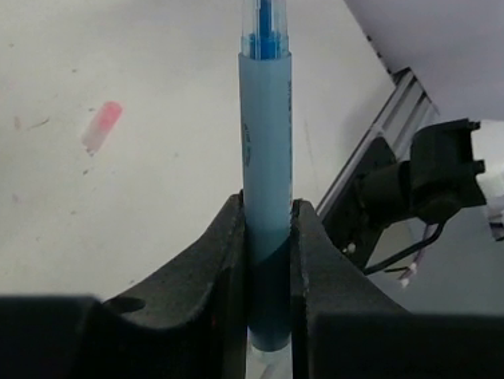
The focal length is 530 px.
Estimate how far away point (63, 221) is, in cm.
34.8
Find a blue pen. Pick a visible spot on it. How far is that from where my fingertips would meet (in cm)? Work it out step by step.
Where the fingertips would meet: at (275, 209), depth ≈ 14.9 cm
Blue pen: at (264, 59), depth ≈ 10.3 cm
Forward = object depth − fingertip depth = 10.3 − 14.9 = -4.6 cm
Right of the fingertips ≈ 0.0 cm
Down from the fingertips ≈ -3.5 cm
Total distance = √(forward² + right² + down²) = √((-4.6)² + 0.0² + (-3.5)²) = 5.8 cm
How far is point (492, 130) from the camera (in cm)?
48.8
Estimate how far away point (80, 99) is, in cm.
38.5
